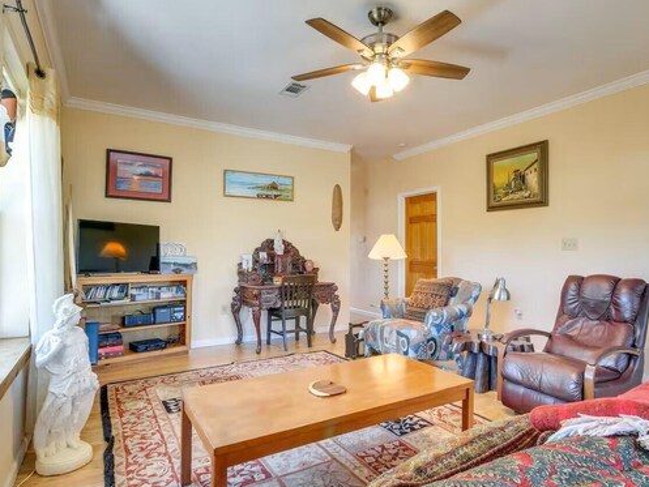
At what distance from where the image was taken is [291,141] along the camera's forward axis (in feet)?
17.4

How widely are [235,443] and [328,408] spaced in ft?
1.52

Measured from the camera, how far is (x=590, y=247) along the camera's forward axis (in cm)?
364

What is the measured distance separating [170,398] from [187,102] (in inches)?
112

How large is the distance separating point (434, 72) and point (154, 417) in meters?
3.00

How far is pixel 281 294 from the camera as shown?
4.44 metres

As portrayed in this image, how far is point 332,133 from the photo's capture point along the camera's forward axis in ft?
16.8

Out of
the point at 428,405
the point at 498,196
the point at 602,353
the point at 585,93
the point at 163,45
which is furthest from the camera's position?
the point at 498,196

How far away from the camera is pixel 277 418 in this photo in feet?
5.54

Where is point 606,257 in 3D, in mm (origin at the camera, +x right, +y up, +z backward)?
(2680, -137, -3520)

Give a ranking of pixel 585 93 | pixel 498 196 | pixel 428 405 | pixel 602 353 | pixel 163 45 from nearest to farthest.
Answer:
pixel 428 405 → pixel 602 353 → pixel 163 45 → pixel 585 93 → pixel 498 196

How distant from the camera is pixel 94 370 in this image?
375 centimetres

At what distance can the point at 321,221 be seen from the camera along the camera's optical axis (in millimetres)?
5538

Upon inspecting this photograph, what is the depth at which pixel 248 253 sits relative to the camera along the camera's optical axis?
504cm

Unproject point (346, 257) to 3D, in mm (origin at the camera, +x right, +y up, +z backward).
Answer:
(343, -215, -5717)

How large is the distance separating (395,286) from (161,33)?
464 centimetres

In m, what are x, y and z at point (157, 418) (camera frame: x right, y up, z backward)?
(-1.11, -1.18, -2.69)

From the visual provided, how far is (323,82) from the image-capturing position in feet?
11.7

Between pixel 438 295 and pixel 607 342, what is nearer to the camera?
pixel 607 342

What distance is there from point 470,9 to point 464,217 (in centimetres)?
294

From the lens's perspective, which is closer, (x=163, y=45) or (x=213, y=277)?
(x=163, y=45)

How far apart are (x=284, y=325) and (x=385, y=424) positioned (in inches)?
80.8

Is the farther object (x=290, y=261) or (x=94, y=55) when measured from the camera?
(x=290, y=261)
